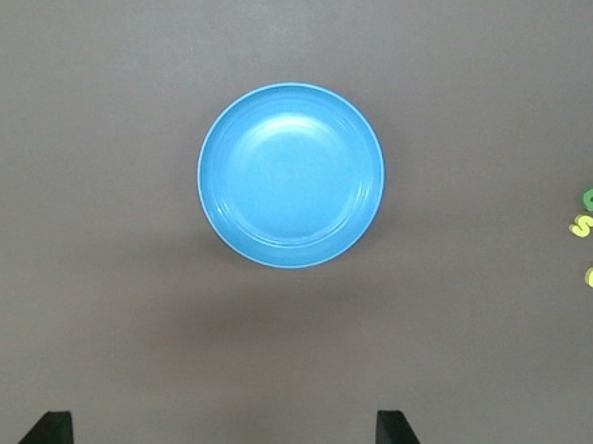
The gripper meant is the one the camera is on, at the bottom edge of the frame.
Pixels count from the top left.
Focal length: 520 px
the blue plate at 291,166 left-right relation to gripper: right
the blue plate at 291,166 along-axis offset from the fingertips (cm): 40.7
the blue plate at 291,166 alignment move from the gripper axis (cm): right 4.5, up 9.5
